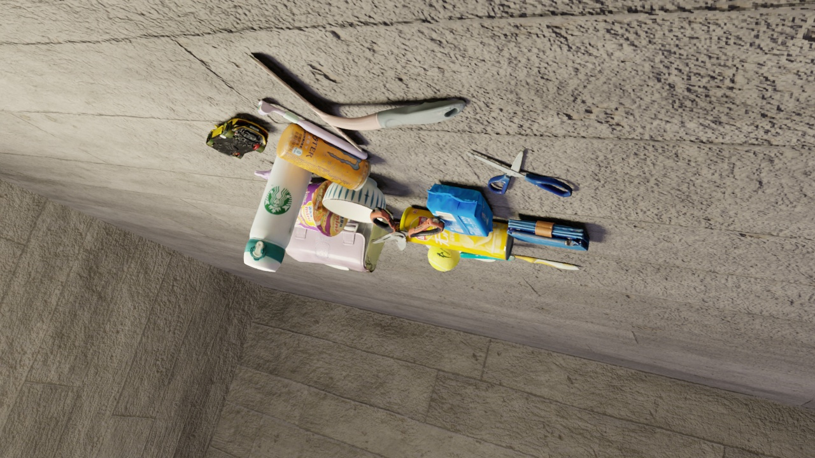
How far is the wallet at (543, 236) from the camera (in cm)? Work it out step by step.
Edge pixels: (507, 227), (589, 240)
Actual size across the line of sight ≈ 14.7 cm
Size in pixels = √((589 - 507)² + (240 - 227)²) = 83 px
Focal length ≈ 580 px
Distance = focal length × actual size / size in pixels = 580 × 14.7 / 83 = 102.7 cm
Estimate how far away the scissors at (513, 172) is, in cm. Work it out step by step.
Edge pixels: (468, 152), (573, 190)
Actual size across the line of sight ≈ 16.2 cm
Size in pixels = √((573 - 468)² + (190 - 152)²) = 112 px
Distance = focal length × actual size / size in pixels = 580 × 16.2 / 112 = 83.9 cm
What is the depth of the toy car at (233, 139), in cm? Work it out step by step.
Edge pixels: (207, 136), (268, 136)
Actual size across the line of sight ≈ 10.3 cm
Size in pixels = 268 - 207 = 61 px
Distance = focal length × actual size / size in pixels = 580 × 10.3 / 61 = 97.9 cm
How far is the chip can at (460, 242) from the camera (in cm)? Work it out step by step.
Edge pixels: (401, 222), (512, 242)
Actual size across the line of sight ≈ 21.9 cm
Size in pixels = √((512 - 401)² + (242 - 222)²) = 113 px
Distance = focal length × actual size / size in pixels = 580 × 21.9 / 113 = 112.4 cm
